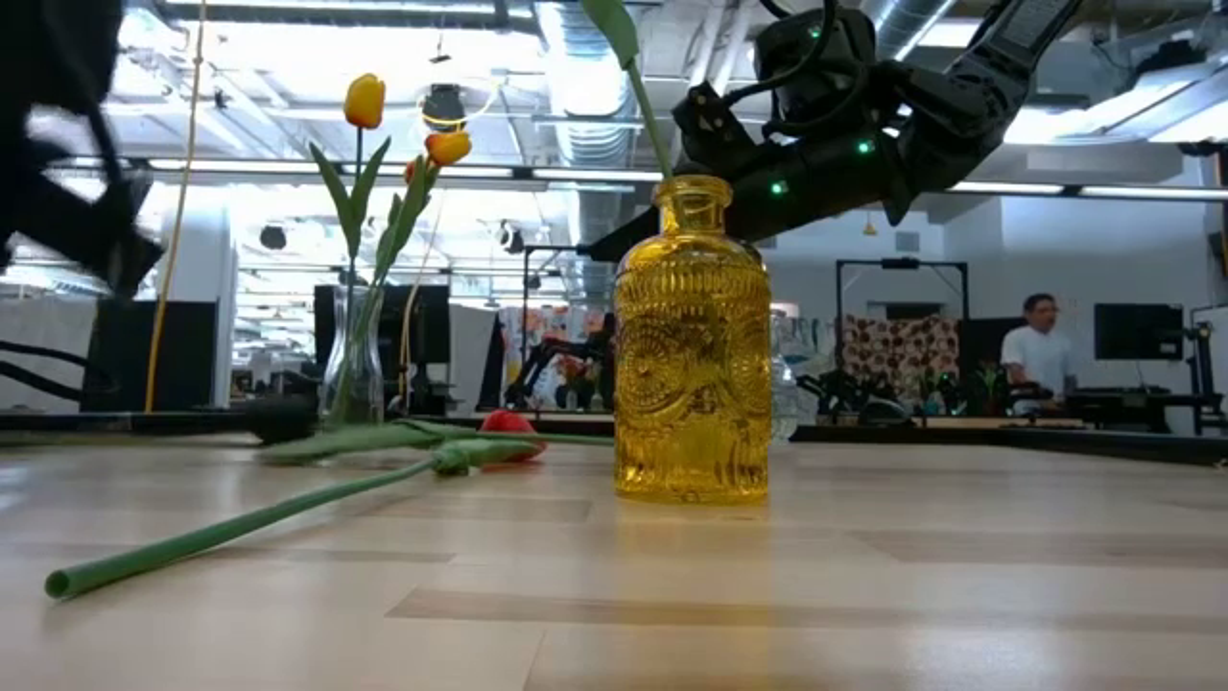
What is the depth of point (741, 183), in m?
0.417
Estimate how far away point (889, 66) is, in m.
0.390
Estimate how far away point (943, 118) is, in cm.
38.1
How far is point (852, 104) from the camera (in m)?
0.416
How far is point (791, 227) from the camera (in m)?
0.418
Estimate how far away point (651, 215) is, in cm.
42.1
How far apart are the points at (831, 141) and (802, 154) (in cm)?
1.9
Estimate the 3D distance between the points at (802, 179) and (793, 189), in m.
0.008
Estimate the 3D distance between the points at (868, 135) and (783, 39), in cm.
8.9
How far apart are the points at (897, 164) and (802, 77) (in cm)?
8.4
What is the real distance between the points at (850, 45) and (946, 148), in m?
0.094
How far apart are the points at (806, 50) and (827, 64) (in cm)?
1.7
